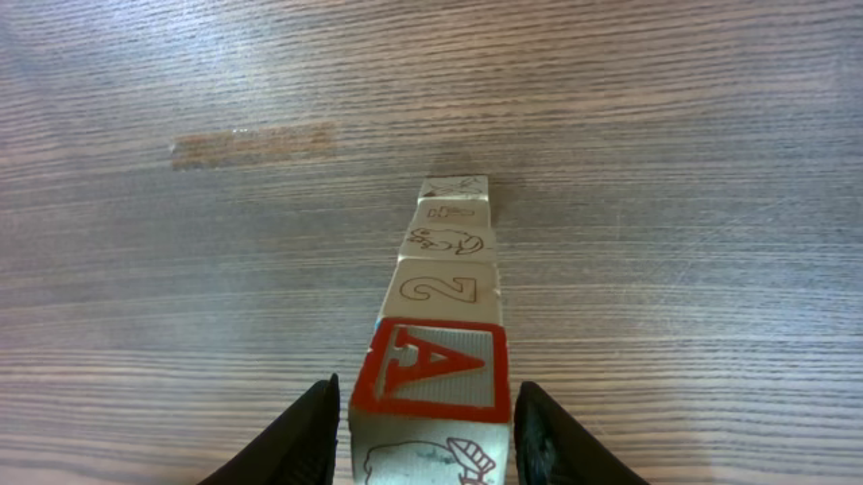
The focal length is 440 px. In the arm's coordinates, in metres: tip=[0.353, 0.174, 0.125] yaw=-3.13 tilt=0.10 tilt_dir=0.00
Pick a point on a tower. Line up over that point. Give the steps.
Tower: at (448, 286)
Going straight down, the gripper lands at: (426, 401)
Error right in the image: about 0.003 m
Error up in the image: about 0.012 m
Image right, in the arm's axes = (cos(yaw), sin(yaw)) = (cos(-3.13), sin(-3.13)) = (-1.000, -0.012)
Image up, in the arm's axes = (-sin(yaw), cos(yaw)) = (0.012, -1.000)
Move = error right * image right + error up * image up = 0.003 * (-1.000, -0.012) + 0.012 * (0.012, -1.000) = (-0.003, -0.012) m
Goal = tip + move = (0.353, 0.174) + (-0.003, -0.012) = (0.350, 0.162) m
Length of the move = sqrt((-0.003)^2 + (-0.012)^2) = 0.012 m
Lined up already (within 0.02 m)? 0.012 < 0.02, so yes
